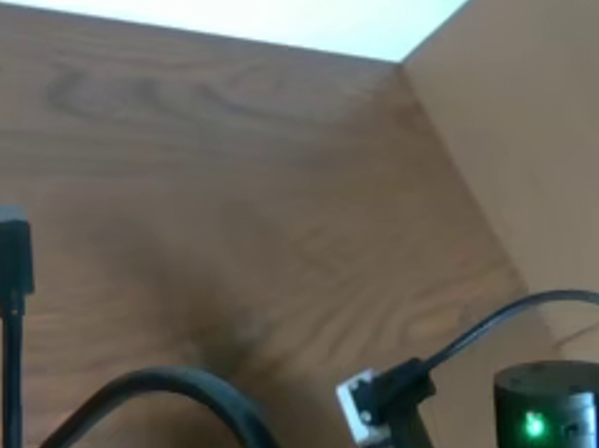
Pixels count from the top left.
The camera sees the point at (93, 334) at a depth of 20.8 inches.
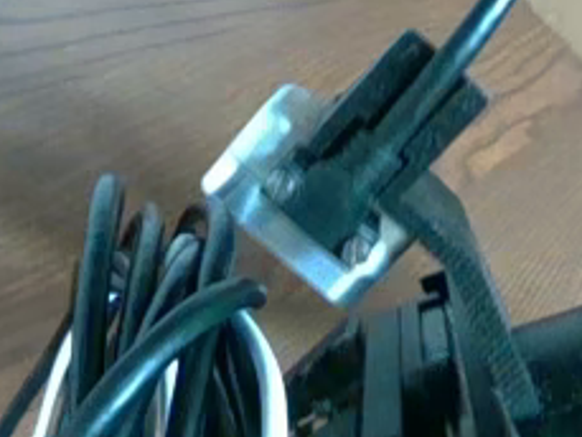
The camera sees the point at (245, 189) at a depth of 6.2 inches.
